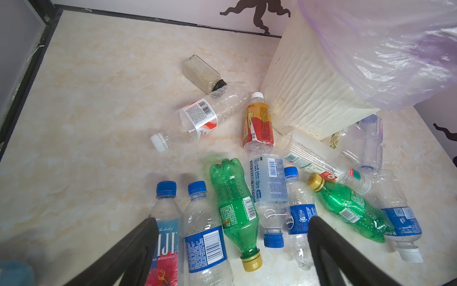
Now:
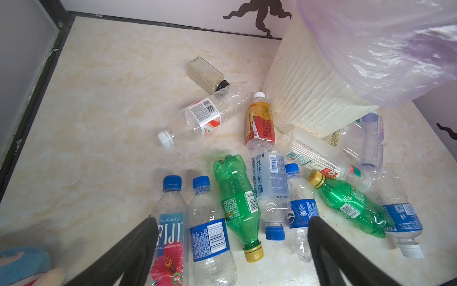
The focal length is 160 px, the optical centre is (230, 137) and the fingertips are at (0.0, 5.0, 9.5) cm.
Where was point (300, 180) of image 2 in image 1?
[299, 183]
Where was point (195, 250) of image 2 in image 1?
[190, 261]
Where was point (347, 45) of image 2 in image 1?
[352, 45]
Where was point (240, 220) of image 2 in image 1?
[237, 227]
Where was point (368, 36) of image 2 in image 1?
[375, 37]
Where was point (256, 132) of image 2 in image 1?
[254, 134]
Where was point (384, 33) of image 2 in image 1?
[392, 34]
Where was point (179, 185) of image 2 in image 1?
[173, 191]
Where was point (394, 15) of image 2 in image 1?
[404, 14]
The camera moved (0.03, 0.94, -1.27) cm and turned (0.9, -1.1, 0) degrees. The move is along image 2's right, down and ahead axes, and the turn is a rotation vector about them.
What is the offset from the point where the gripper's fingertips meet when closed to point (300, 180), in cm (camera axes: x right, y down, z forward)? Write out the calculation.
Same point in image 1: (299, 183)
Lens distortion: small
Without the rotation = (299, 183) rotated by (-0.9, 1.1, 0) degrees = (303, 186)
Parallax in y = 186 - 180 = 6 px, too small to triangulate
Estimated depth: about 31.1 cm
Right of the camera: about 13.6 cm
Down from the camera: about 7.7 cm
From the fingertips = (right, down, depth) - fingertips = (13.6, 7.7, 31.1) - (0.0, 5.0, 9.5) = (13.6, 2.7, 21.6) cm
Between the fingers? no
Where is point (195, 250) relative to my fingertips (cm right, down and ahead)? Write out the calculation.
Same point in image 1: (190, 261)
Lens distortion: small
Without the rotation = (190, 261) rotated by (-0.9, 1.1, 0) degrees = (193, 264)
Parallax in y = 264 - 250 = 14 px
Pixels from centre = 264 - 137 = 127 px
Depth = (focal length * move down - pixels from centre * move ahead) / parallax = (160 * 0.94 - 127 * (-1.27)) / 14 = (150.4 - (-161.29)) / 14 = 311.69 / 14 = 22.3 cm
Right of the camera: about -4.9 cm
Down from the camera: about 14.8 cm
From the fingertips = (right, down, depth) - fingertips = (-4.9, 14.8, 22.3) - (0.0, 5.0, 9.5) = (-4.9, 9.8, 12.8) cm
Between the fingers? no
